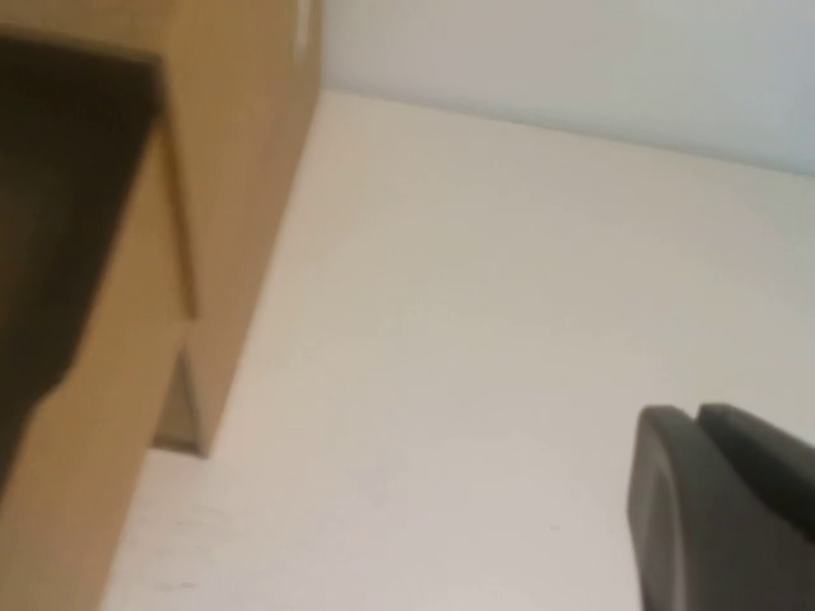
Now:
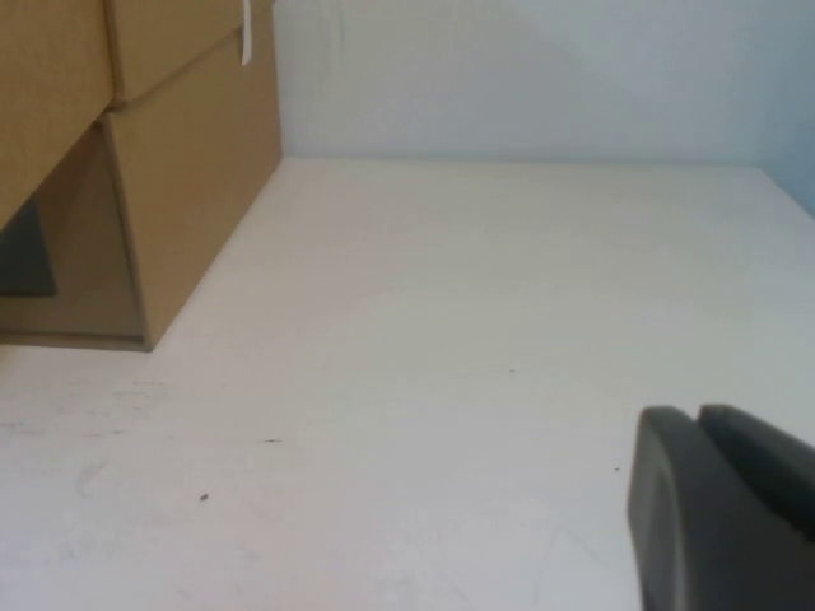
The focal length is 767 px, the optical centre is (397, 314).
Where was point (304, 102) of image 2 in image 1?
[357, 32]
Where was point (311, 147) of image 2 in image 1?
[357, 77]
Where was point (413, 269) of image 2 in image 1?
[464, 337]
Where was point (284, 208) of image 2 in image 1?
[329, 197]
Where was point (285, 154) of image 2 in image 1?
[326, 79]
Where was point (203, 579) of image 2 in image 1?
out of view
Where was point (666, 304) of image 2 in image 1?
hidden
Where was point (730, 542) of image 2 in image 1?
on the gripper
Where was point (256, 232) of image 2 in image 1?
[301, 244]
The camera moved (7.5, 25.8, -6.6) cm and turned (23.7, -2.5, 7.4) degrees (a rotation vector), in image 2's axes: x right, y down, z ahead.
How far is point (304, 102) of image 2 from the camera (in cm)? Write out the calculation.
Match in image 1: (357, 32)
Lens distortion: small
Corrected for the turn = (357, 32) rotated by (-23.7, 2.5, -7.4) degrees = (378, 365)
Shift in y = 365 − 102 = 263 px
Pixels from centre = 365 − 314 = 51 px
Depth = (focal length × move down − pixels from centre × move ahead) ÷ shift = (767 × 25.8 − 51 × (-6.6)) ÷ 263 = (19788.6 − (-336.6)) ÷ 263 = 20125.2 ÷ 263 = 76.5 cm
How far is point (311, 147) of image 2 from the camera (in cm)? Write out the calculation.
Match in image 1: (357, 77)
Lens distortion: small
Corrected for the turn = (357, 77) rotated by (-23.7, 2.5, -7.4) degrees = (383, 406)
Shift in y = 406 − 147 = 259 px
Pixels from centre = 406 − 314 = 92 px
Depth = (focal length × move down − pixels from centre × move ahead) ÷ shift = (767 × 25.8 − 92 × (-6.6)) ÷ 259 = (19788.6 − (-607.2)) ÷ 259 = 20395.8 ÷ 259 = 78.7 cm
